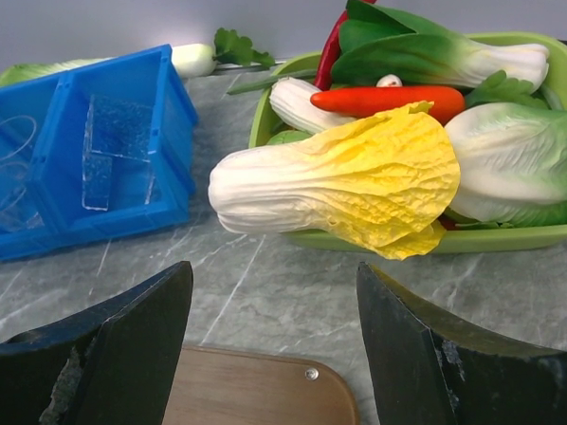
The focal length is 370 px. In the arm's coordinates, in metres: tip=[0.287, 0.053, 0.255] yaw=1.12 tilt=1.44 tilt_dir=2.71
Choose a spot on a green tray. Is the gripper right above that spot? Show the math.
Green tray: at (564, 80)
Where the gripper would land: (333, 374)
Gap right in the image: about 0.279 m
Gap up in the image: about 0.288 m
Image right, in the arm's axes = (cos(yaw), sin(yaw)) = (cos(1.12), sin(1.12)) = (0.436, 0.900)
Image up, in the arm's axes = (-sin(yaw), cos(yaw)) = (-0.900, 0.436)
Move = gap right * image right + gap up * image up = 0.279 * (0.436, 0.900) + 0.288 * (-0.900, 0.436) = (-0.138, 0.377) m
Goal = tip + move = (0.287, 0.053) + (-0.138, 0.377) = (0.149, 0.430) m
Length of the move = sqrt((-0.138)^2 + 0.377^2) = 0.401 m
Lined up (within 0.02 m)? 0.401 >= 0.02, so no
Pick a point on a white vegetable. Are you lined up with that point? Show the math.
White vegetable: at (290, 94)
Where the gripper would land: (333, 374)
Gap right in the image: about -0.021 m
Gap up in the image: about 0.291 m
Image right, in the arm's axes = (cos(yaw), sin(yaw)) = (cos(1.12), sin(1.12)) = (0.436, 0.900)
Image up, in the arm's axes = (-sin(yaw), cos(yaw)) = (-0.900, 0.436)
Move = gap right * image right + gap up * image up = -0.021 * (0.436, 0.900) + 0.291 * (-0.900, 0.436) = (-0.271, 0.108) m
Goal = tip + move = (0.287, 0.053) + (-0.271, 0.108) = (0.016, 0.161) m
Length of the move = sqrt((-0.271)^2 + 0.108^2) = 0.292 m
Lined up (within 0.02 m)? 0.292 >= 0.02, so no
